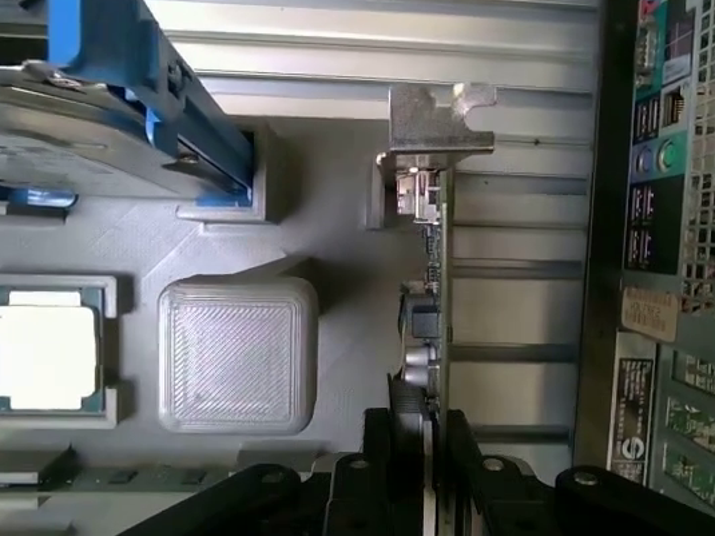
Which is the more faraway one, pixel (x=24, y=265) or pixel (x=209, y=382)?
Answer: Pixel (x=24, y=265)
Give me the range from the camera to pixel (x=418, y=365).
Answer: About 5.6 inches
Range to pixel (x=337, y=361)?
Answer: About 9.2 inches
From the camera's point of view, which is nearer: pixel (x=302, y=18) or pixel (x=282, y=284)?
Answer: Pixel (x=282, y=284)
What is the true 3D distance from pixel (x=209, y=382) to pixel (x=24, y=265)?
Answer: About 7.2 inches
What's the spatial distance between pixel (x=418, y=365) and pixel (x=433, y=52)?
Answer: About 6.1 inches
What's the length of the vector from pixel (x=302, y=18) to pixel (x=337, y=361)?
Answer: About 6.1 inches
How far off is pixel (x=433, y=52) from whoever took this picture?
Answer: About 9.2 inches
